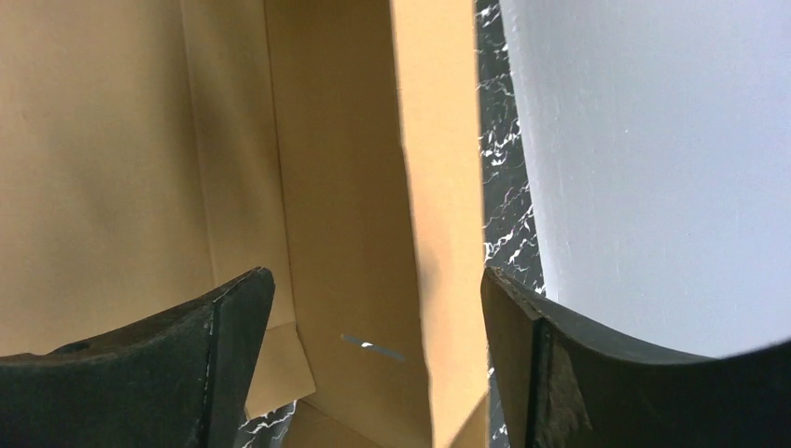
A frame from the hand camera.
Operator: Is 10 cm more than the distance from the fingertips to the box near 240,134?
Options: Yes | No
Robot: No
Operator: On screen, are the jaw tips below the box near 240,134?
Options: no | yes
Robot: yes
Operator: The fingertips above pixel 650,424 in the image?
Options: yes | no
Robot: yes
